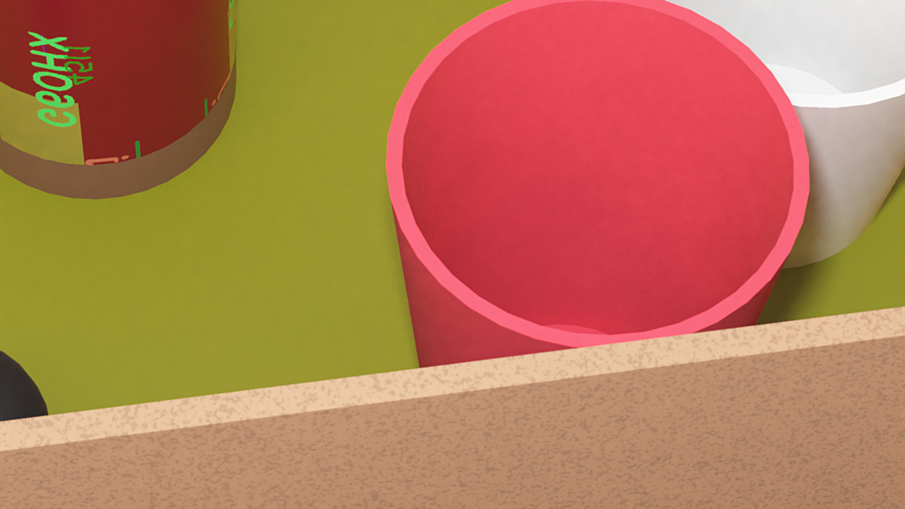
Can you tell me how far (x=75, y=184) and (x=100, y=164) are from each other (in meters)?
0.01

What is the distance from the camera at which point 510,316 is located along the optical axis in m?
0.66

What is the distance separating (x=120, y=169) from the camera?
797 mm

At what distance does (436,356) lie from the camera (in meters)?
0.70

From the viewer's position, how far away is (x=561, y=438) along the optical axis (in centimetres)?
61.3

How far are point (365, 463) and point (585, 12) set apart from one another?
0.13 metres

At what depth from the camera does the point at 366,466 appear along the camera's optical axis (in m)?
0.61

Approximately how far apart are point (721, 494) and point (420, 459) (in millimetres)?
64

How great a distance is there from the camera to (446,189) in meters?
0.72

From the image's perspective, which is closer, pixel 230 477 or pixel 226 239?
pixel 230 477

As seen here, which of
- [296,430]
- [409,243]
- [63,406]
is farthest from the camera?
[63,406]

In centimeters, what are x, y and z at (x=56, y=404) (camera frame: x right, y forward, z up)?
(-8.7, 77.9, -3.3)

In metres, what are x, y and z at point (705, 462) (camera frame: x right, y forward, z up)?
(0.045, 0.631, -0.037)

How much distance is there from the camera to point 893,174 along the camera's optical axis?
30.62 inches

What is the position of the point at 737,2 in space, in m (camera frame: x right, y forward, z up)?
(0.065, 0.808, 0.058)

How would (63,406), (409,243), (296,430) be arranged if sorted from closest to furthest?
(296,430) < (409,243) < (63,406)

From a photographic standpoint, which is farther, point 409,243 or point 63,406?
point 63,406

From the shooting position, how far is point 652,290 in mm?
767

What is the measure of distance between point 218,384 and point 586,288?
84 millimetres

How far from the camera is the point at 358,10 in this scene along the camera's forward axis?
83.5 cm

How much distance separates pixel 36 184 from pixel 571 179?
0.13 m

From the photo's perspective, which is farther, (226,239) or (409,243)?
(226,239)

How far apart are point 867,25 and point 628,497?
201mm
